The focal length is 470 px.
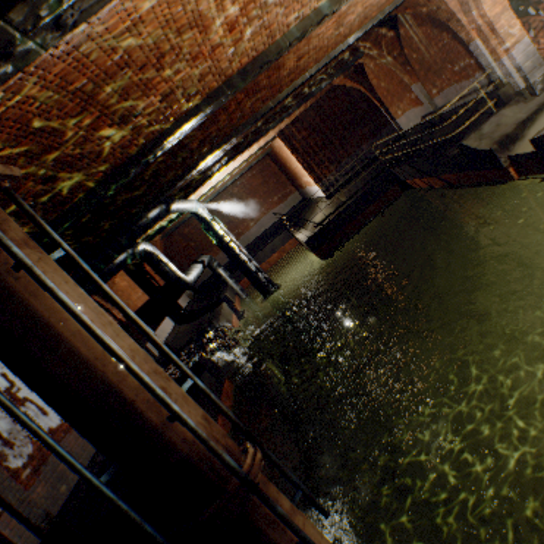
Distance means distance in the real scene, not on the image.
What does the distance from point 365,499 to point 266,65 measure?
34.8ft

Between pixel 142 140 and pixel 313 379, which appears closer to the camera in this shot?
pixel 142 140

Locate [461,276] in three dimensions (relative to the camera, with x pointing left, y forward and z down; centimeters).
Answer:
(-774, 1810, 18)

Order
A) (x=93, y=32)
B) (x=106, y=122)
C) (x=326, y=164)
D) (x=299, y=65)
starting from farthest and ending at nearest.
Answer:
(x=326, y=164) > (x=299, y=65) > (x=106, y=122) > (x=93, y=32)

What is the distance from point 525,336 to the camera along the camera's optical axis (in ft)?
41.3

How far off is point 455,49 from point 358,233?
843cm

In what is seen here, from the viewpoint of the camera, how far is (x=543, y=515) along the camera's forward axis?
845cm

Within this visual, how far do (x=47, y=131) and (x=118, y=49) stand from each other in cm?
133

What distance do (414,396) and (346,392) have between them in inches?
145

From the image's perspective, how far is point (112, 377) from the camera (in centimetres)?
517

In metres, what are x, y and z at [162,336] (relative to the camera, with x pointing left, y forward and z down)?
(4.29, 20.16, 2.60)

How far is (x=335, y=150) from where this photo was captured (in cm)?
2230

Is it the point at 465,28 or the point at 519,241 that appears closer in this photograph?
the point at 465,28

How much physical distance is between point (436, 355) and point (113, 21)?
14.6 metres

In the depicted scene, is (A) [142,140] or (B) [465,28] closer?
(A) [142,140]

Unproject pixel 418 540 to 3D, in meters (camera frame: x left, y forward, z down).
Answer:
(-3.25, 10.02, 5.84)

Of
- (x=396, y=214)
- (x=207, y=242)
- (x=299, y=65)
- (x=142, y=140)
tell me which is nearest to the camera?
(x=142, y=140)

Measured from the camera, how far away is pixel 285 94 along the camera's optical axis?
40.5 ft

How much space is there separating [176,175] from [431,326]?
11.2m

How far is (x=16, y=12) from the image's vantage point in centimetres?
269

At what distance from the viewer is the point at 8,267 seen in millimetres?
5009

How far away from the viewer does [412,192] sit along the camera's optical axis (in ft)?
65.5

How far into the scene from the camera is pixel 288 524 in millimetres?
5328
